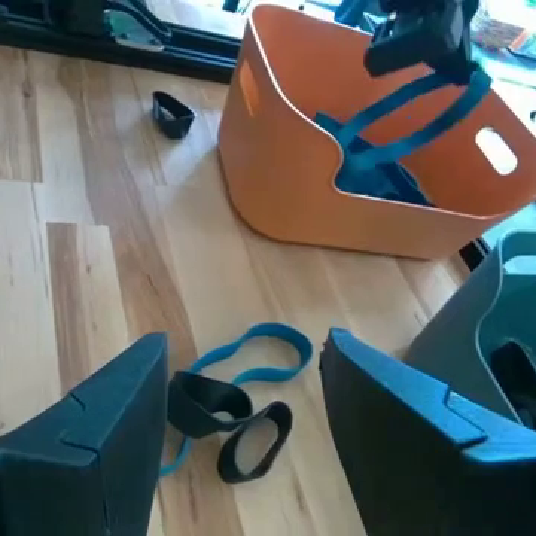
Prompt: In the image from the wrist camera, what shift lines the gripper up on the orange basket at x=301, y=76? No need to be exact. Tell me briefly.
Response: The move is 8 cm right and 7 cm up.

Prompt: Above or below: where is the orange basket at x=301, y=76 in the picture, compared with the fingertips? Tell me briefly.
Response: In the picture, the orange basket at x=301, y=76 is above the fingertips.

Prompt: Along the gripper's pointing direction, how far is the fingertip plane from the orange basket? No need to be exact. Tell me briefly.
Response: 41 cm more.

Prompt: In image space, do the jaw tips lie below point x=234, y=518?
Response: No.

